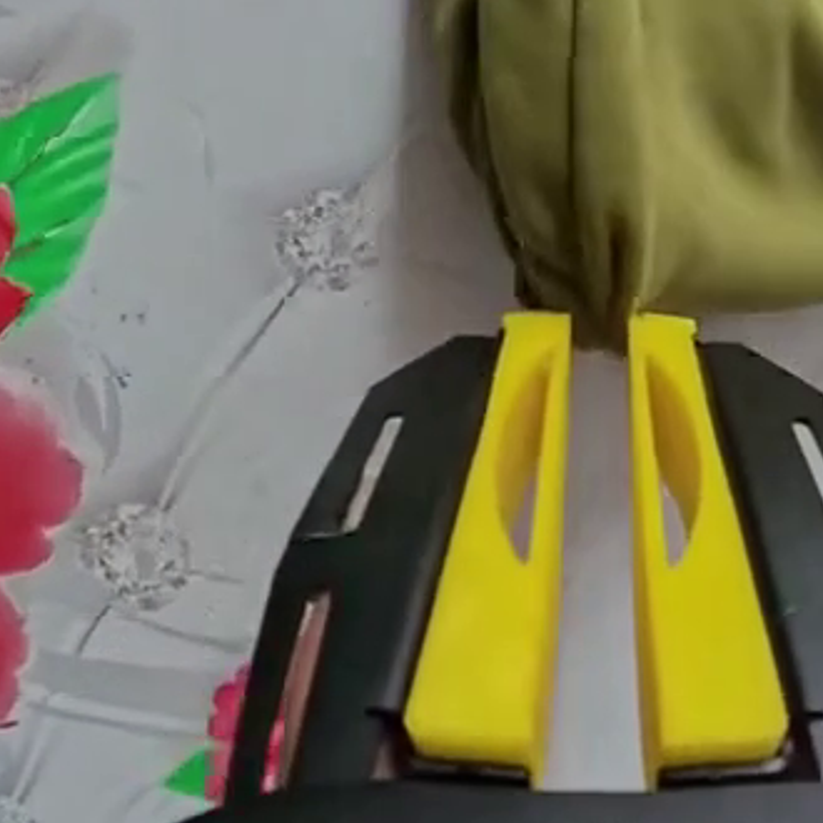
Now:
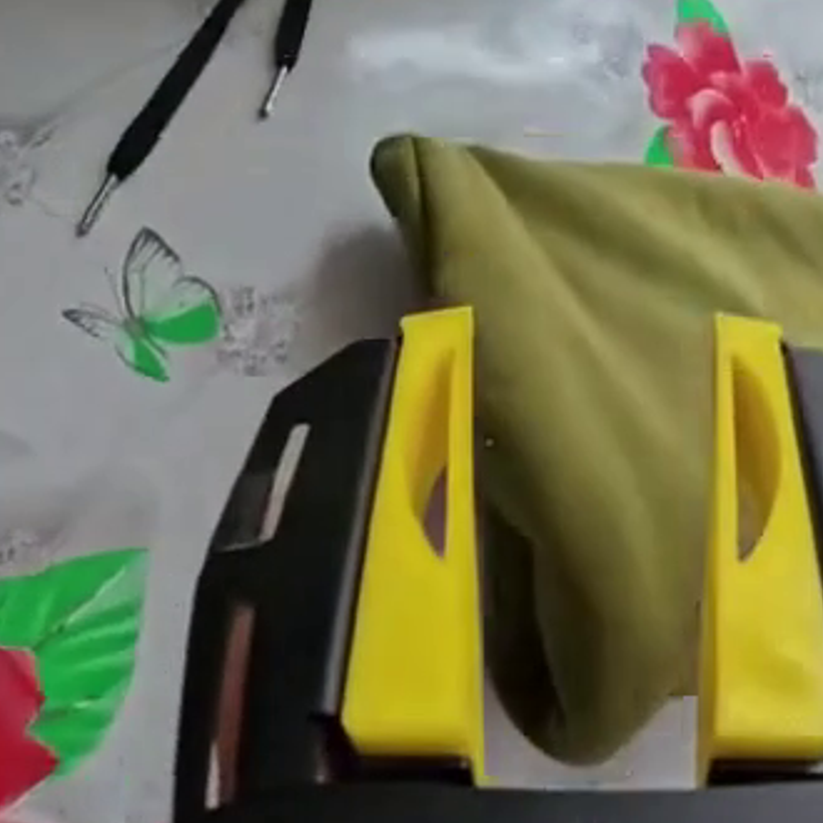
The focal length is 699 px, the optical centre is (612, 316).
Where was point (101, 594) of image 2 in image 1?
[76, 122]
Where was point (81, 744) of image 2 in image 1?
[52, 276]
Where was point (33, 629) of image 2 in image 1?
[10, 165]
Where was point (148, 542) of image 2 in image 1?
[122, 68]
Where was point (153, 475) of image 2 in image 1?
[126, 11]
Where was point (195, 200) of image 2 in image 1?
out of view
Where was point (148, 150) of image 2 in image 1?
out of view
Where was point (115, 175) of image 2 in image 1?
out of view
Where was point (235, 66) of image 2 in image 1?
out of view
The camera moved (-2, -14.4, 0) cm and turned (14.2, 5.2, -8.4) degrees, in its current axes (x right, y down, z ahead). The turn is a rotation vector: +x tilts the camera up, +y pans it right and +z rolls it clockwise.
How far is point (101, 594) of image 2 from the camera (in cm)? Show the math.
In image 1: (76, 122)
Lens distortion: too large to triangulate
Estimated depth: about 19.4 cm
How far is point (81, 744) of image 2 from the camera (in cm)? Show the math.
In image 1: (52, 276)
Lens distortion: too large to triangulate
Estimated depth: about 17.3 cm
